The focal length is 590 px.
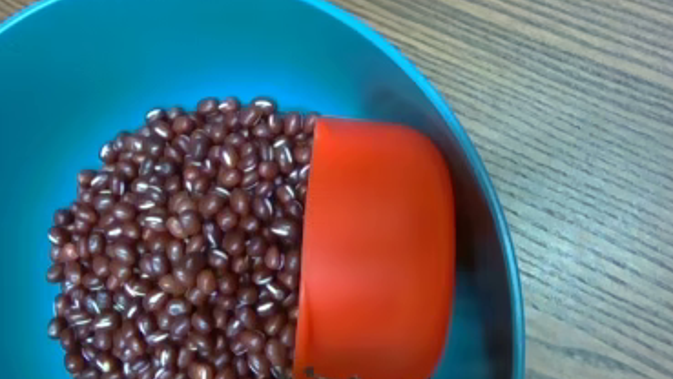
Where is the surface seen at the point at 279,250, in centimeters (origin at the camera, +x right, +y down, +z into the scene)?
(-1.7, 1.8, 17.3)

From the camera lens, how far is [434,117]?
12.6 cm

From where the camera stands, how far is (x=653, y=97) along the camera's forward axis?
0.216 m

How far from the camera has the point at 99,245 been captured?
0.185m

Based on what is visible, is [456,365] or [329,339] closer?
[329,339]

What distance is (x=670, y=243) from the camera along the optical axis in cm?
20.9

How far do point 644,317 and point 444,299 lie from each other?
124 mm

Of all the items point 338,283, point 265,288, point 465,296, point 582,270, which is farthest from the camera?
point 582,270

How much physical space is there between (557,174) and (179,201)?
13.4 cm

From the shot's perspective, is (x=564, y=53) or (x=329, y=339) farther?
(x=564, y=53)

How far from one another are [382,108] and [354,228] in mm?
53

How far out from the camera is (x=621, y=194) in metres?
0.214

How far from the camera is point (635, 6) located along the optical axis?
0.725 feet

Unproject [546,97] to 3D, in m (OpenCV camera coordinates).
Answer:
(0.077, -0.034, 0.222)

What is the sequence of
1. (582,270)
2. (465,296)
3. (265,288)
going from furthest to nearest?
(582,270), (265,288), (465,296)

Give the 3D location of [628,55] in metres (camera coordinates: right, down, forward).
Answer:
(0.105, -0.048, 0.219)

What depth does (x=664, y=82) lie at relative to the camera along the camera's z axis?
0.216m

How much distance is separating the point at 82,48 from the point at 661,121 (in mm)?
193

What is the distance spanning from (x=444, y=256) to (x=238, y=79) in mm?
92

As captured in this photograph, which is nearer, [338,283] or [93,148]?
[338,283]

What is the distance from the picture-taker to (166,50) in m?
0.167

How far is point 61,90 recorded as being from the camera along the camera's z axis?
167 millimetres

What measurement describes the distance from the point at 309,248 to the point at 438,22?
0.150 m
